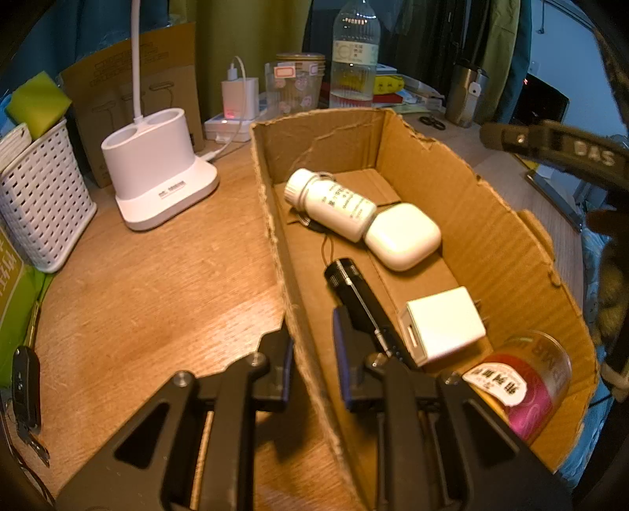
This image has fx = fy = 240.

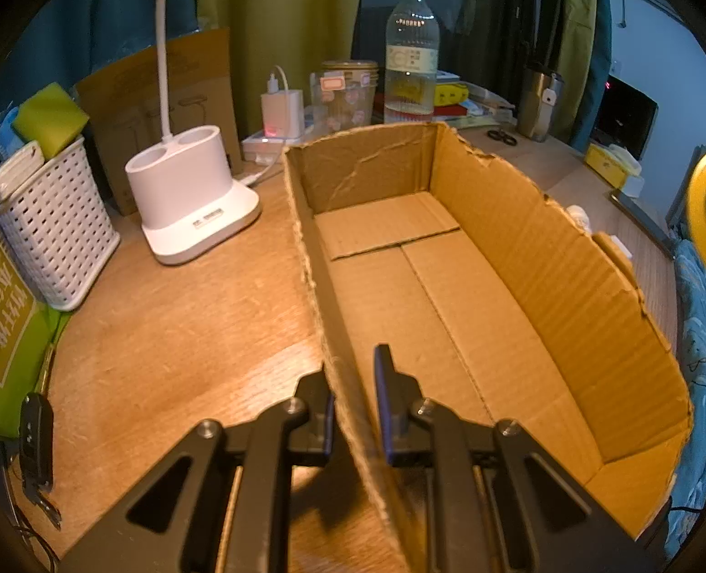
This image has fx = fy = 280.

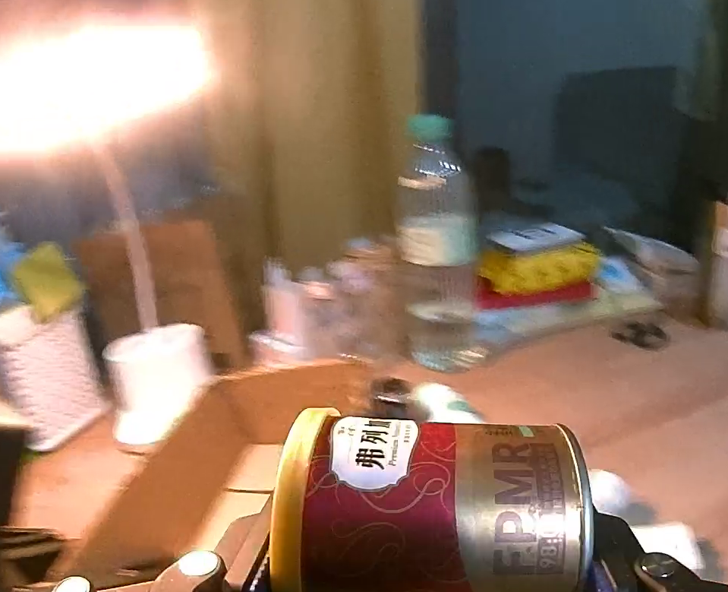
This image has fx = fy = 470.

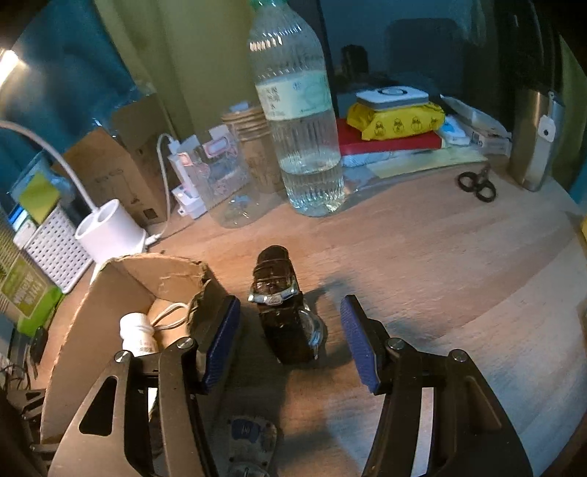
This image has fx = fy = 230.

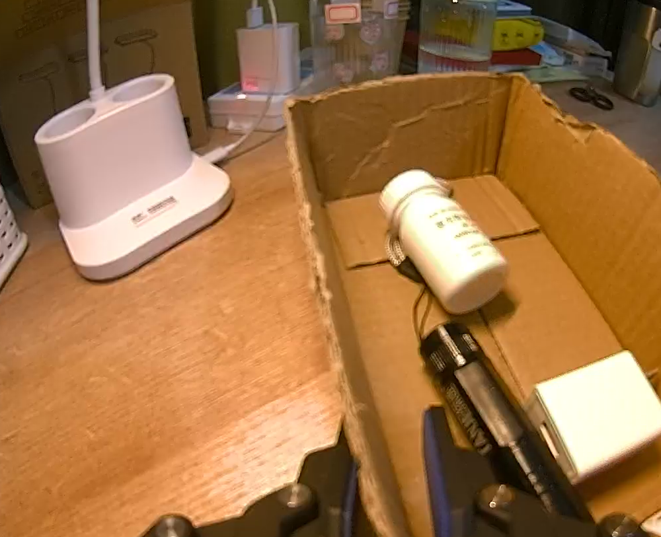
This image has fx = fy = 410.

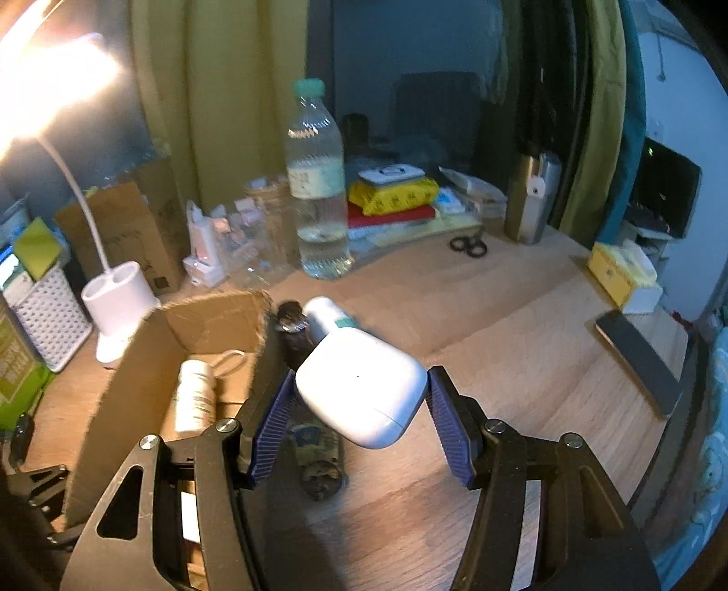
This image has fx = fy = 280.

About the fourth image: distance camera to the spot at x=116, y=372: 53 mm
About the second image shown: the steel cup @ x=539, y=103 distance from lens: 347 mm
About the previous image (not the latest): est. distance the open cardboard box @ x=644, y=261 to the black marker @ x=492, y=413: 87 mm
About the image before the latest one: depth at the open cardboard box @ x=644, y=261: 123 mm
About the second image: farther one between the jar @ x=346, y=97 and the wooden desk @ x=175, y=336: the jar
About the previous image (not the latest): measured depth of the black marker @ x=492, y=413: 111 mm
